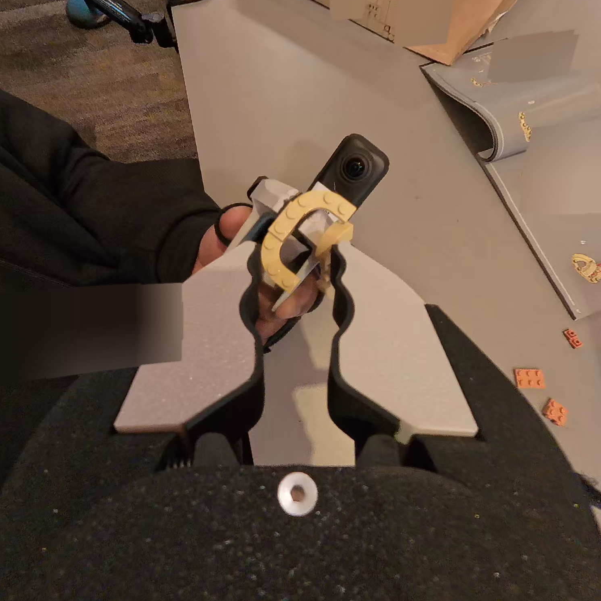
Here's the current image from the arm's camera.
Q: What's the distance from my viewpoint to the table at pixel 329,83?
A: about 37 cm
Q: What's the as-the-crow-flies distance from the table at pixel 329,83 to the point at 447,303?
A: about 29 cm
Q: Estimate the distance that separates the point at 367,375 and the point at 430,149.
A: about 36 cm
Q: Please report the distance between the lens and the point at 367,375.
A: about 8 cm
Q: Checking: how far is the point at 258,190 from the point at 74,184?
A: about 28 cm
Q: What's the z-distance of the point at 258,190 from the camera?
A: about 17 cm
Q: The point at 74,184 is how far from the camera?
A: about 33 cm
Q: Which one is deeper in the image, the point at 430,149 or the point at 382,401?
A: the point at 430,149
